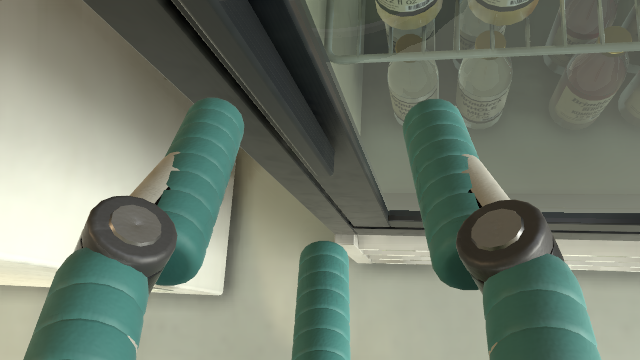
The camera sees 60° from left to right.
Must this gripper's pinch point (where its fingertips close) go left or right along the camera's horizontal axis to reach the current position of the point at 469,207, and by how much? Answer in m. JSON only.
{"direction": "right", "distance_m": 0.025}

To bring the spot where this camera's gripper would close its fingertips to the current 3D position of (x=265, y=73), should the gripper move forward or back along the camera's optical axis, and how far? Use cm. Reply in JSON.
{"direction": "forward", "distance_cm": 11.9}

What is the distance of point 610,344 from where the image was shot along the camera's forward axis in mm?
921

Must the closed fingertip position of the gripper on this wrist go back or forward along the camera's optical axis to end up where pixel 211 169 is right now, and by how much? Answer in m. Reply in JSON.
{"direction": "back", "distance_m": 0.023}

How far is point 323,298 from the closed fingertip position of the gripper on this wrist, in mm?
25

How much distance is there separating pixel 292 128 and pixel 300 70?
37mm

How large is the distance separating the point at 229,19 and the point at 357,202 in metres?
0.402

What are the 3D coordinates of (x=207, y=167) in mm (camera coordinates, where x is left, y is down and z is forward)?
(22, -2, 106)

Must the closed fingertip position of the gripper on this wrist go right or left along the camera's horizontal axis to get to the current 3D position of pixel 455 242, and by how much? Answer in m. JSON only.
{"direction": "right", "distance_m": 0.021}

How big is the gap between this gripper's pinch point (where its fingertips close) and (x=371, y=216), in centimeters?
53.8

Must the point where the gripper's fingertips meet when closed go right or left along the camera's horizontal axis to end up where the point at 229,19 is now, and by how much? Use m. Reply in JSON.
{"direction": "left", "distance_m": 0.034}

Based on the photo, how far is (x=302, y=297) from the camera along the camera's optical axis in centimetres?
13.9

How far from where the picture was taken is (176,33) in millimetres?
255

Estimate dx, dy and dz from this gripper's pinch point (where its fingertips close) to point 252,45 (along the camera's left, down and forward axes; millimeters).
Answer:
(29, -61, 101)

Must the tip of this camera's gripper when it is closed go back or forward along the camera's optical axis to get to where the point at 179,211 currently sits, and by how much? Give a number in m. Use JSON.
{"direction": "back", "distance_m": 0.036}

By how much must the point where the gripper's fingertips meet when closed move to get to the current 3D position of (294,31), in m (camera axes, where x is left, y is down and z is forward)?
(0.012, -0.073, 0.121)

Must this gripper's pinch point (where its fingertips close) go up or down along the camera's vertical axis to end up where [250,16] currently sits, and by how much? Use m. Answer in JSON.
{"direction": "up", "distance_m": 0.073}

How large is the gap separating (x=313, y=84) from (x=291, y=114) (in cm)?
2.4

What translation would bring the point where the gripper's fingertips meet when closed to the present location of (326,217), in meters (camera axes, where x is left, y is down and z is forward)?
(-0.007, 0.041, 0.545)

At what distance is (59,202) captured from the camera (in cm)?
59.9
